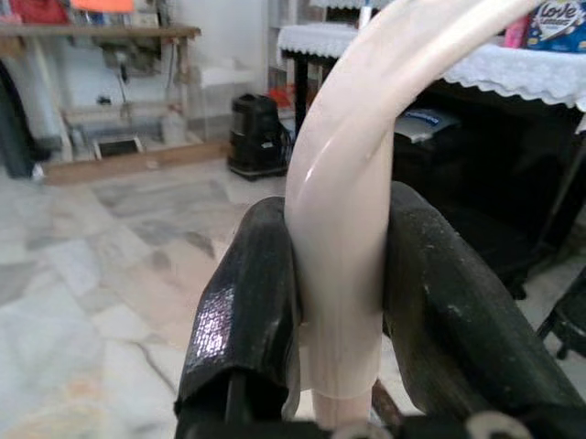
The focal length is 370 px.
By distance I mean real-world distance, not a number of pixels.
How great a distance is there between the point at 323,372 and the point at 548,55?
1.156 metres

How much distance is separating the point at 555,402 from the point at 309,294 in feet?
0.161

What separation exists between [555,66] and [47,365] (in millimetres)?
1508

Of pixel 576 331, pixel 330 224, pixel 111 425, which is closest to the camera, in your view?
pixel 330 224

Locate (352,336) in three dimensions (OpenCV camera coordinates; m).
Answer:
(0.014, 0.028, 0.085)

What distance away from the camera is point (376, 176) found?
0.217 feet

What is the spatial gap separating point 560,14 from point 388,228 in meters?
1.197

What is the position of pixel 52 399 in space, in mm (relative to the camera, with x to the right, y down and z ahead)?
(-573, 444, 896)

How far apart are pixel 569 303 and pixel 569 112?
0.543 m

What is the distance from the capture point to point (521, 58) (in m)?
0.994

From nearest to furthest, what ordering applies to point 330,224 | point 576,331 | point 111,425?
point 330,224 → point 576,331 → point 111,425

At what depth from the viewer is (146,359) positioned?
3.260ft

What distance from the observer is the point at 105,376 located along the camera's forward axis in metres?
0.949

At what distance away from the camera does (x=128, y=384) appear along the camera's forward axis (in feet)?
3.066

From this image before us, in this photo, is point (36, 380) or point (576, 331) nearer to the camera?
point (576, 331)

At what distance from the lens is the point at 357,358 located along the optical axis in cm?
9.2

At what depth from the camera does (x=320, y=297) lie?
77 mm

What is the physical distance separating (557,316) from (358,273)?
2.499 feet

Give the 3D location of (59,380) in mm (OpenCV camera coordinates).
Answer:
(-582, 416, 937)

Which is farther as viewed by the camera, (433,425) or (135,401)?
(135,401)

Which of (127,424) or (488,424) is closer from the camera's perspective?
(488,424)

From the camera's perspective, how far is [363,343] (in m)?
0.090

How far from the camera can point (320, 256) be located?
0.235 ft
